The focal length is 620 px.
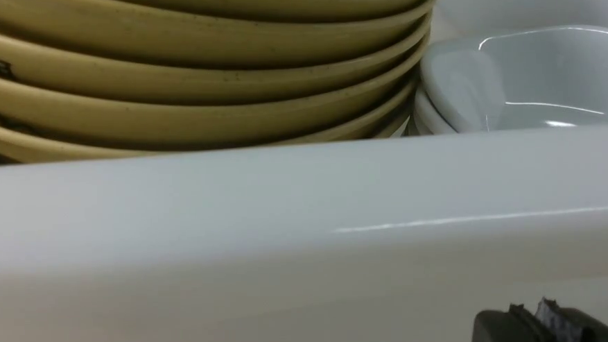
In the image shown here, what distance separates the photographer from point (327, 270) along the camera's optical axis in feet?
0.352

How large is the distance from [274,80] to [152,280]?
92mm

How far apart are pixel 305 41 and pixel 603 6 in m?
0.230

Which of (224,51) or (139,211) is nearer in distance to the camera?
(139,211)

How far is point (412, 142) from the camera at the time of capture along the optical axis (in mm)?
120

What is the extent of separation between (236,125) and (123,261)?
0.090m

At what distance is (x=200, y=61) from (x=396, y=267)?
9.2cm

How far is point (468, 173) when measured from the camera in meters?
0.115

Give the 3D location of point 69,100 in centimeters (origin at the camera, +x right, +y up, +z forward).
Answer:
(-6.5, 1.9, 17.3)

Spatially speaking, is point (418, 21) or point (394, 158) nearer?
point (394, 158)

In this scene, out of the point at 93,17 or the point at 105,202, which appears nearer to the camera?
the point at 105,202

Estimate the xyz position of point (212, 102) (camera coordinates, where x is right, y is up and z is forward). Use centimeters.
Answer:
(-2.7, 2.0, 18.3)

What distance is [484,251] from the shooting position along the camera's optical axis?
0.110m

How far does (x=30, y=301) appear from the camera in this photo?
103 millimetres

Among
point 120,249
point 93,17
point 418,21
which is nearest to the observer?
point 120,249

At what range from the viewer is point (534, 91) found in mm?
258

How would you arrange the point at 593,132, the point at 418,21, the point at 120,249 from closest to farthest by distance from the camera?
the point at 120,249
the point at 593,132
the point at 418,21

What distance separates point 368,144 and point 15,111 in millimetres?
116

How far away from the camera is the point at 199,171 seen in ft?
0.364

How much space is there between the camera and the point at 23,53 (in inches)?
6.60

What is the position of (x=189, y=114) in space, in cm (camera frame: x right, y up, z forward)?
(-3.3, 1.6, 17.8)

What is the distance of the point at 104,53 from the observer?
0.170 m

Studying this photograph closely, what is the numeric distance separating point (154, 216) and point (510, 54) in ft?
0.636
